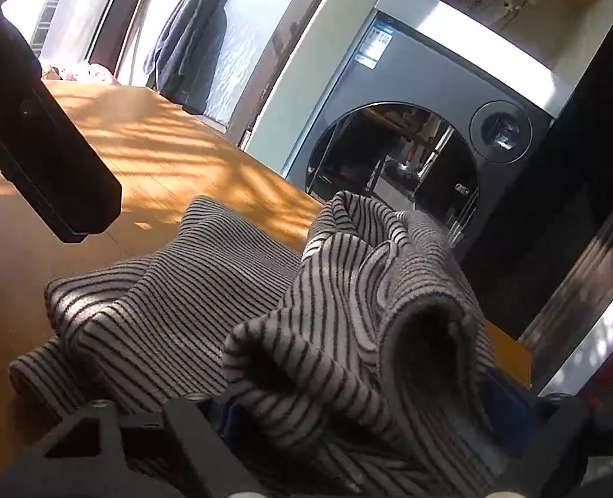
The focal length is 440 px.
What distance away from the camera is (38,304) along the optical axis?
18.0 centimetres

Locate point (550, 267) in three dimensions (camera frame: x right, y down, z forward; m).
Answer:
(0.795, 0.055, 1.282)

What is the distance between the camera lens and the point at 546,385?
1133 mm

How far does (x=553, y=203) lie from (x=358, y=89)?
2.294ft

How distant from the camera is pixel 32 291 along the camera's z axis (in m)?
0.18

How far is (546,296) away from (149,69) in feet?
5.13

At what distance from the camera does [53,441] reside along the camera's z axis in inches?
2.64

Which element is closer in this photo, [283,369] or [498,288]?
[283,369]

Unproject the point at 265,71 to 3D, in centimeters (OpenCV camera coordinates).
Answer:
(-14.8, -57.5, 135.0)

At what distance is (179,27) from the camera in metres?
1.28

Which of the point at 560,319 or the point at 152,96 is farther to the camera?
the point at 560,319

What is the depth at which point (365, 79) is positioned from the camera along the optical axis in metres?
1.21

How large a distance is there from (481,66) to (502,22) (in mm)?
567

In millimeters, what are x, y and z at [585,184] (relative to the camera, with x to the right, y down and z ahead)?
(863, -216, 1168)

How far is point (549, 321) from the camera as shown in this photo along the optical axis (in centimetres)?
126.1

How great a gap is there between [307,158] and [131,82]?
0.73 m

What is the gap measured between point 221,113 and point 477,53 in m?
0.85

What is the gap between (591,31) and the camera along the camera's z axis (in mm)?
1175

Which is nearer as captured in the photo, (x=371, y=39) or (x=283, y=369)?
(x=283, y=369)

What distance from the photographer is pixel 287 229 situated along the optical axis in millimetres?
383

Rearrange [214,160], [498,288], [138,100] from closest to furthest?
1. [214,160]
2. [138,100]
3. [498,288]

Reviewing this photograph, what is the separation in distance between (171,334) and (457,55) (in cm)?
127.2

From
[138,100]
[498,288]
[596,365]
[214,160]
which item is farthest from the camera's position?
[498,288]
